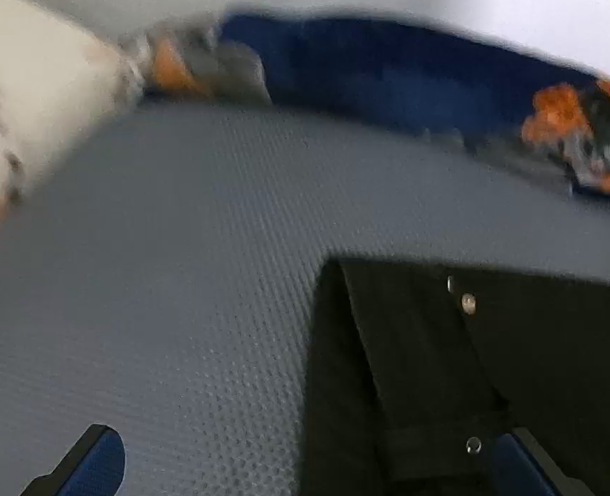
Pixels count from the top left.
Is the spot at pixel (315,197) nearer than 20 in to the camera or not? Yes.
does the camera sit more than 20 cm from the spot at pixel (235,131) Yes.
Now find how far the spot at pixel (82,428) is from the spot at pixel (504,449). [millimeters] 200 mm.
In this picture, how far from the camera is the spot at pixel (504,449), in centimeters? 9.9 cm.
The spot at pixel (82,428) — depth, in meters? 0.195 m.
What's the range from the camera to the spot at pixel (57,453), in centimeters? 18.2 cm.
